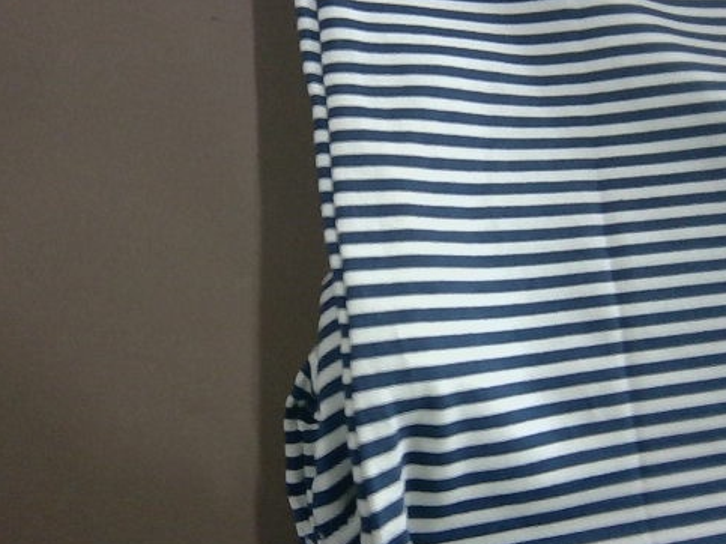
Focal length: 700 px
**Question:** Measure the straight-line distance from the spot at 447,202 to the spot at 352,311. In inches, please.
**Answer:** That's roughly 1.8 inches.

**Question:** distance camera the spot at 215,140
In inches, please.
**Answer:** It's roughly 7.5 inches from the lens.

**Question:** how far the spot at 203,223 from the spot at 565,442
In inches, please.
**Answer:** About 4.4 inches.

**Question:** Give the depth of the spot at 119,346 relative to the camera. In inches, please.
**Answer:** It's about 7.0 inches away.

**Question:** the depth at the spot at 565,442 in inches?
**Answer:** It's about 7.4 inches away.

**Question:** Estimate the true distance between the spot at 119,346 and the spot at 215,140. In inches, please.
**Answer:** Somewhere around 2.4 inches.

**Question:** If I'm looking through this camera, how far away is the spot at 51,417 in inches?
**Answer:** It's about 6.8 inches away.

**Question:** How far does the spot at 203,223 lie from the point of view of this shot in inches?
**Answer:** Looks like 7.3 inches.

